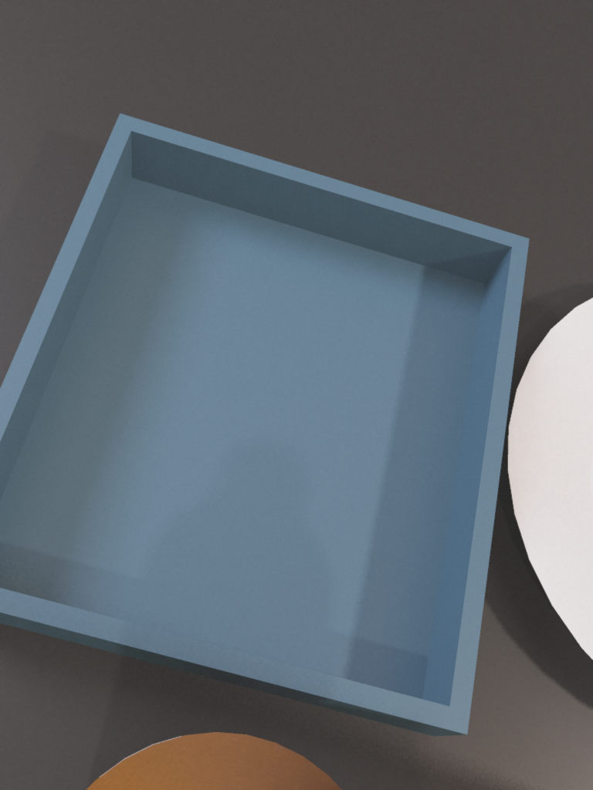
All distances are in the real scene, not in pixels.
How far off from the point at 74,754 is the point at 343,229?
220 millimetres

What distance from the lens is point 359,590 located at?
11.31 inches

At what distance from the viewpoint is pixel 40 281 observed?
31.7 cm

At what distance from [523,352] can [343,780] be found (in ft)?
0.60

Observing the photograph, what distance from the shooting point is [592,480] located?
0.32 metres

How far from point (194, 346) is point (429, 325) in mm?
98

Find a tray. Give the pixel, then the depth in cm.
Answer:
(262, 430), 30.5 cm

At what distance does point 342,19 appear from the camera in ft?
1.32

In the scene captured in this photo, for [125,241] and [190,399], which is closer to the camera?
[190,399]

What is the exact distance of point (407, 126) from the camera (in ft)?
1.26

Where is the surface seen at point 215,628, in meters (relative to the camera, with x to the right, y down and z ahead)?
(-0.028, 0.079, 0.273)

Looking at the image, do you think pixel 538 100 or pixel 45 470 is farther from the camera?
pixel 538 100

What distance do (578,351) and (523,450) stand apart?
0.06 metres

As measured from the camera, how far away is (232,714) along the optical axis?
0.27 metres

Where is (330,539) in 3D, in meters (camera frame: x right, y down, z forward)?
(0.012, 0.052, 0.293)

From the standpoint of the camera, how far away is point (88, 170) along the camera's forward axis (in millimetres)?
341

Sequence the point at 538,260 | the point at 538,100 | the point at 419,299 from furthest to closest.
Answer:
1. the point at 538,100
2. the point at 538,260
3. the point at 419,299

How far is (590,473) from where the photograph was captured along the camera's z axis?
32.1 centimetres
